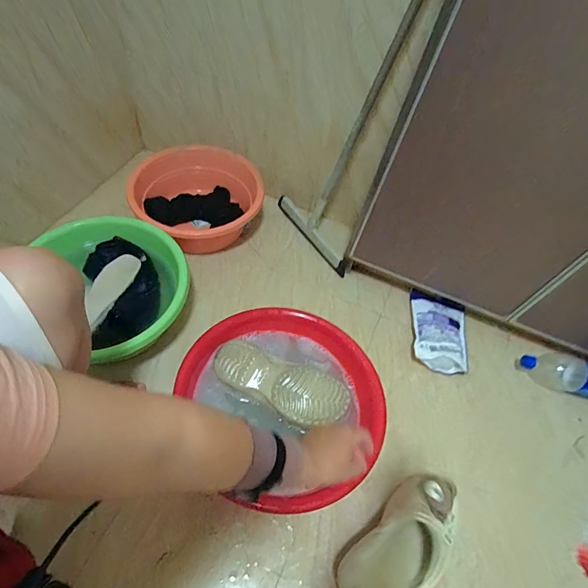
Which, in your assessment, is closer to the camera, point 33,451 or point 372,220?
point 33,451

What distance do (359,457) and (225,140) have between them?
96.8 centimetres

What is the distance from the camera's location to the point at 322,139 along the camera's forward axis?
1.018 metres

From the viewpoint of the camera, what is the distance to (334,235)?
3.754ft

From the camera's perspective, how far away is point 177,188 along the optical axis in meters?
1.056

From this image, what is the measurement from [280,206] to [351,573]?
0.899 metres

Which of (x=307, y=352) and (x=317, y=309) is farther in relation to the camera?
(x=317, y=309)

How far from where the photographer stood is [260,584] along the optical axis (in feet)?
1.930

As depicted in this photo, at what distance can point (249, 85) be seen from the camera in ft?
3.284

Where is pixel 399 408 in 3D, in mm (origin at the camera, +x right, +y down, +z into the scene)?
(219, 242, 793)

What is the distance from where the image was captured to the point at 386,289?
3.243 feet

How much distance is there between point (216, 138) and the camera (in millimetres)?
1144

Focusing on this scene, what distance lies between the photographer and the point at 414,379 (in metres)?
0.844

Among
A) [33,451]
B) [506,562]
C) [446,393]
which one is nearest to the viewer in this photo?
[33,451]

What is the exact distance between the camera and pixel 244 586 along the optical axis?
584mm

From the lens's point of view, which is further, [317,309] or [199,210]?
[199,210]

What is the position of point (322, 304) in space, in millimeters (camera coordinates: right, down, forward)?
(66, 28, 924)

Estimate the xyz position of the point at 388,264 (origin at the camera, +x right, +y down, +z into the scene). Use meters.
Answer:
(0.223, -0.068, 0.929)

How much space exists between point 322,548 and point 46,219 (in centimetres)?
108.7

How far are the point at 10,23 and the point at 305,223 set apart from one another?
0.760m

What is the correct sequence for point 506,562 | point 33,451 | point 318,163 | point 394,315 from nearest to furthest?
point 33,451 → point 506,562 → point 394,315 → point 318,163

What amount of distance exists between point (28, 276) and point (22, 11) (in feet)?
2.291

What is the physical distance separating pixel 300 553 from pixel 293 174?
939mm
